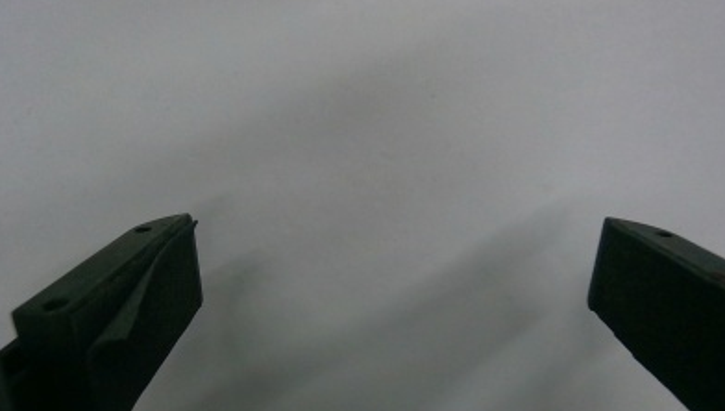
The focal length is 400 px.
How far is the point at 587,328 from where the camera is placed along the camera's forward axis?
0.356ft

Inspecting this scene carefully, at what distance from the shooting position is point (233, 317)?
0.102m

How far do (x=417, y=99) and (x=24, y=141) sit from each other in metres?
0.111

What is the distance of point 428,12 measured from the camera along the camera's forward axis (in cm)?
12.6

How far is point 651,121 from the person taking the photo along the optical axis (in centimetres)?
12.3

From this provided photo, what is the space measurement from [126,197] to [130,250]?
4.5cm

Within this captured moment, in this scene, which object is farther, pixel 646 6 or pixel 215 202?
pixel 646 6

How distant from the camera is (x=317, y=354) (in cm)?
10.1

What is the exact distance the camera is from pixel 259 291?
0.341 feet

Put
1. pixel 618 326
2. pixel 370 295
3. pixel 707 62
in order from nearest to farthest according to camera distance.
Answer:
1. pixel 618 326
2. pixel 370 295
3. pixel 707 62

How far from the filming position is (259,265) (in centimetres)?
10.6

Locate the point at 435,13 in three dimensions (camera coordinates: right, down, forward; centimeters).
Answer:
(2.3, -6.0, 12.6)

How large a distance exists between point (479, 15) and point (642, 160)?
66mm

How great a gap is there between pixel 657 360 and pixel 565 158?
2.38 inches

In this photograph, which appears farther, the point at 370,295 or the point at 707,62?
the point at 707,62

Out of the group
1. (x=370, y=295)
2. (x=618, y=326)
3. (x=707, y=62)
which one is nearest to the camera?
(x=618, y=326)

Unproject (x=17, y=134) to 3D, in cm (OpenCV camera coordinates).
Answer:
(-9.6, -2.0, 10.9)

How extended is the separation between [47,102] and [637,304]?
15.5 centimetres

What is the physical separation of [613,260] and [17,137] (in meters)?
0.153

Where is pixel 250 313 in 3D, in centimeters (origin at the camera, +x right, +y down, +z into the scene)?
(-2.9, 2.8, 10.3)

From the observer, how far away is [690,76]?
12.8 cm

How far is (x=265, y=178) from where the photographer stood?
0.364 feet
